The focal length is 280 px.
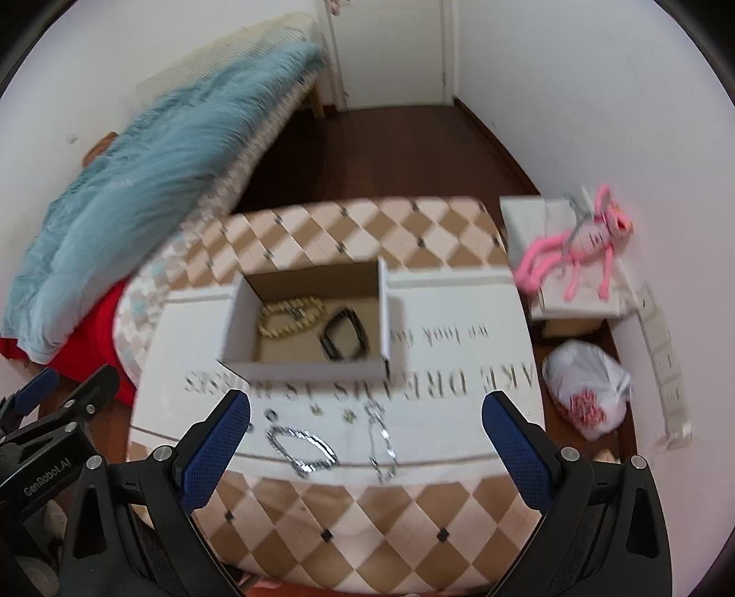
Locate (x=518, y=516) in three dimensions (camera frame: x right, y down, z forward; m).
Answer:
(0.166, 0.220, 0.213)

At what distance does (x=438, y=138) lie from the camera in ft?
4.750

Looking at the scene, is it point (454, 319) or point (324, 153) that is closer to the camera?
point (454, 319)

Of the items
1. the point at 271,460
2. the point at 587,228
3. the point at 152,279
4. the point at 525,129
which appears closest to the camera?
the point at 271,460

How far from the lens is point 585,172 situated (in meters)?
0.644

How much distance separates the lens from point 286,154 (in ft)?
5.006

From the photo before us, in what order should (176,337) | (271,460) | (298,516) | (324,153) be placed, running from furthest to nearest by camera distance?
(324,153)
(176,337)
(271,460)
(298,516)

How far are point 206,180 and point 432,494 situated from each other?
72.6 centimetres

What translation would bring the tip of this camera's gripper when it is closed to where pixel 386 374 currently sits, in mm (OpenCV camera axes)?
(21, 29, 166)

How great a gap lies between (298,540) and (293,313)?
28.6 centimetres

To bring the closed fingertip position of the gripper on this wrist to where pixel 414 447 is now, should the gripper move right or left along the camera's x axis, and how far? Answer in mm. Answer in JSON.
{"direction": "right", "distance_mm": 51}

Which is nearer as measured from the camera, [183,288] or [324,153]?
[183,288]

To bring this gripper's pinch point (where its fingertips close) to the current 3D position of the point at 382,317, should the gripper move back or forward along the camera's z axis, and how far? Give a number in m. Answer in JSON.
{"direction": "forward", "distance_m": 0.145}

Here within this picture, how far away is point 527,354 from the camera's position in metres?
0.308

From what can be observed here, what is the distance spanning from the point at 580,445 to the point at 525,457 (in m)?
0.831

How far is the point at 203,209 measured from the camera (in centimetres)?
55.2

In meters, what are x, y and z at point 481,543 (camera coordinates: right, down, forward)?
(0.123, 0.243, 0.205)

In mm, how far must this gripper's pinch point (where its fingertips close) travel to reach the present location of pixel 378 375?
172

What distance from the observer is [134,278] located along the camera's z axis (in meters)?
0.412

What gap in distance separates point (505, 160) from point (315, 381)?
1.545 m

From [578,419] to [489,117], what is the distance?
5.432 ft

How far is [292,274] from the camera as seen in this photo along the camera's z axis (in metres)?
0.334

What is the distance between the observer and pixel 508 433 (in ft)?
0.270

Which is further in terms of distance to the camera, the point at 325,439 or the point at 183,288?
the point at 183,288

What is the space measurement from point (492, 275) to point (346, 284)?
20.4cm

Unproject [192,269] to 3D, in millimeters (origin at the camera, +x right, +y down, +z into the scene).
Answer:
(-320, -79, 452)

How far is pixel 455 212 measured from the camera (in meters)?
0.443
